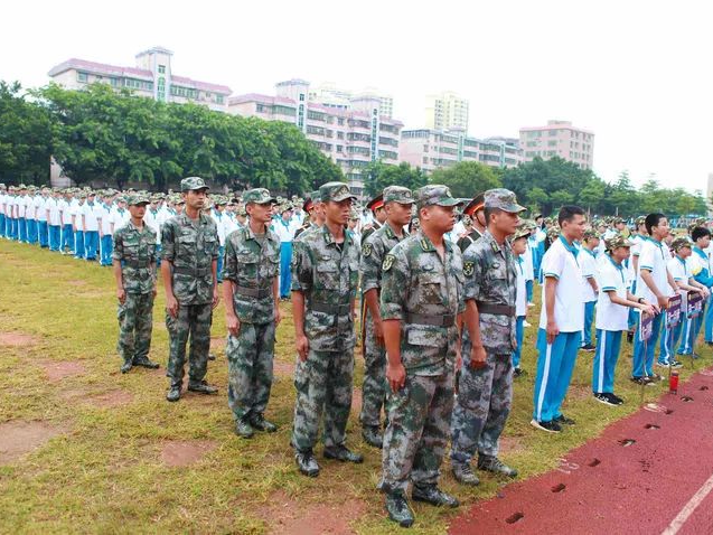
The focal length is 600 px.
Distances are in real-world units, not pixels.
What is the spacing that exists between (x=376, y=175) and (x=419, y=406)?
59.8 metres

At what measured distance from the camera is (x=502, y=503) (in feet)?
13.3

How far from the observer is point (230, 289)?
16.4ft

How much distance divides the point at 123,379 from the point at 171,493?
106 inches

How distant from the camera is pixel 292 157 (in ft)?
166

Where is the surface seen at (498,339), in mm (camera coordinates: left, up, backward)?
(-1031, -523, -4327)

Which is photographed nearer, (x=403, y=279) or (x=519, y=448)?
(x=403, y=279)

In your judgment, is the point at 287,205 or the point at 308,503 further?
the point at 287,205

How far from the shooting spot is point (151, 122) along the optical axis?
41.0 metres

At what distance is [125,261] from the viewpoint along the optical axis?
668cm

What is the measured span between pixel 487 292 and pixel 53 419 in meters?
3.88

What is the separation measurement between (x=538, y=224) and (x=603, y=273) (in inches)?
422

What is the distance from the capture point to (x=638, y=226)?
9696 millimetres

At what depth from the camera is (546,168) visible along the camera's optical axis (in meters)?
68.4

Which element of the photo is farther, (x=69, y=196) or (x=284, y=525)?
(x=69, y=196)

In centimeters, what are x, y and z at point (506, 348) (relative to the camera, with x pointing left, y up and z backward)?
(-109, -59, -434)

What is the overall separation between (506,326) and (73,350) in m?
5.55

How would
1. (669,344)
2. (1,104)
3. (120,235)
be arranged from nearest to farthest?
(120,235)
(669,344)
(1,104)

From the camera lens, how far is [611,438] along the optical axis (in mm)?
5345

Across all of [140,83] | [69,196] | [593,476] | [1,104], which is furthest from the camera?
[140,83]

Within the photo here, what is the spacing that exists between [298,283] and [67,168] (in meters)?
39.7

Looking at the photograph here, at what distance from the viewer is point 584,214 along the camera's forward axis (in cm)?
508

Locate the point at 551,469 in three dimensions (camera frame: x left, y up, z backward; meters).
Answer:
(-1.51, -1.57, -4.62)
